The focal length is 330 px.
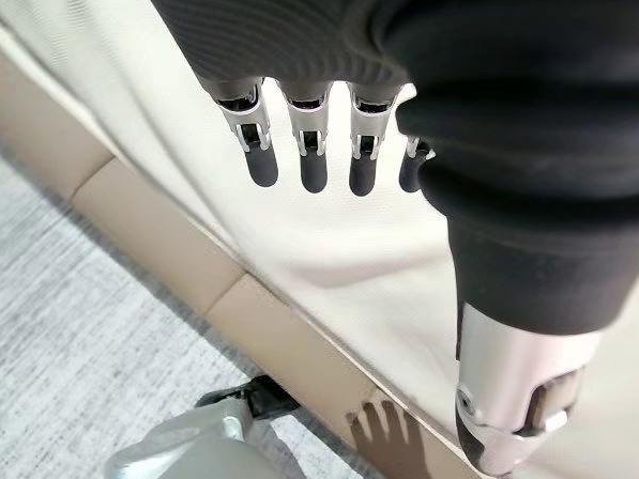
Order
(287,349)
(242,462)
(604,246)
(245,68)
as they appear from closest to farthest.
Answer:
(604,246)
(245,68)
(242,462)
(287,349)

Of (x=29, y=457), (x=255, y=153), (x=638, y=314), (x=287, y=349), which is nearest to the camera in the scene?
(x=255, y=153)

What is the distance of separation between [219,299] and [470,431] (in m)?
0.37

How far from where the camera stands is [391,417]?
38.4 cm

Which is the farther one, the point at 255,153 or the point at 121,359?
the point at 121,359

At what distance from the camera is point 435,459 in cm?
37.4

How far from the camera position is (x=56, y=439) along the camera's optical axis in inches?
20.29

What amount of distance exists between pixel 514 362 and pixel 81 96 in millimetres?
487

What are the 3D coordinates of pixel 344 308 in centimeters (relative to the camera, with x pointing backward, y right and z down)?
(-33.8, 2.5, 7.1)

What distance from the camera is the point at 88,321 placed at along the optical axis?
0.58 meters

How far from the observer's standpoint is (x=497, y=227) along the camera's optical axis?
53 millimetres

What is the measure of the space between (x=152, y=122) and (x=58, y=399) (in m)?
0.49

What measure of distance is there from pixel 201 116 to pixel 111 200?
0.21 meters

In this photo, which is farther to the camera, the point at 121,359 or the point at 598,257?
the point at 121,359

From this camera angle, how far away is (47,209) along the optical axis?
0.63 meters

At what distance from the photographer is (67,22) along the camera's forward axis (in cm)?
32.5

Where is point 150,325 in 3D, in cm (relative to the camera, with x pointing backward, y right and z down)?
(-59.3, -29.7, 15.3)

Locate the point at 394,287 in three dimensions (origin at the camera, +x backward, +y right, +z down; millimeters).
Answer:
(-295, 67, 43)

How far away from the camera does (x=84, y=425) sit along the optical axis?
52.8 cm

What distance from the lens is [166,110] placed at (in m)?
0.32

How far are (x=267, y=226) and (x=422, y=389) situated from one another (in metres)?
0.23

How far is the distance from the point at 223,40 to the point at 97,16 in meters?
0.32

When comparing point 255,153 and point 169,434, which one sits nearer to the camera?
point 255,153
